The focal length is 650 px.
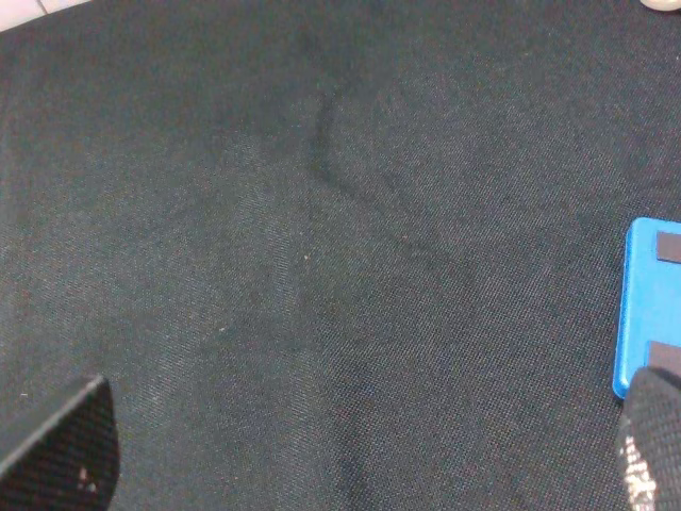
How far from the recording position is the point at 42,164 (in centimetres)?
50.4

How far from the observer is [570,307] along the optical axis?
38.1 cm

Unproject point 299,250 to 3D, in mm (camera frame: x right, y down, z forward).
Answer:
(-27, -1, 428)

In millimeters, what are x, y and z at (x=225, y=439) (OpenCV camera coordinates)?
(-65, 105, 366)

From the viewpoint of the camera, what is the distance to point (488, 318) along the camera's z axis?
0.38 metres

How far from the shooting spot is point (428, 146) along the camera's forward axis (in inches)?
18.18

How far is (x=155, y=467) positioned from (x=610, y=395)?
25.1 cm

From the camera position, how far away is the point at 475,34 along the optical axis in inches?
20.31

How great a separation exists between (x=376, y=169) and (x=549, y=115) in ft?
0.42

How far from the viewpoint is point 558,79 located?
47.8 cm

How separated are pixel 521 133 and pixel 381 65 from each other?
0.13m

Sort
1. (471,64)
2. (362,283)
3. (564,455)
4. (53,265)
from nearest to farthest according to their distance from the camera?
(564,455), (362,283), (53,265), (471,64)

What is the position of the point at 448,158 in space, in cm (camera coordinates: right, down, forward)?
(7.6, -6.6, 45.3)

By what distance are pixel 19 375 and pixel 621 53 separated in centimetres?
47.1

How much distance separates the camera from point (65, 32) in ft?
1.94

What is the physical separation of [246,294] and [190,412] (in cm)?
8.0

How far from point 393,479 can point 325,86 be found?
302mm

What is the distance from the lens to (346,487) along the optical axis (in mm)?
344

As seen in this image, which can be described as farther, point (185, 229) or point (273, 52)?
point (273, 52)

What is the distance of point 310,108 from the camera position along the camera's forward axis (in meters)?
0.50

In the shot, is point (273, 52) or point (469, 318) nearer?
point (469, 318)

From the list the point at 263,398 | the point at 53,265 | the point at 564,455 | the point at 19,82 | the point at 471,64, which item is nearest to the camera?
the point at 564,455
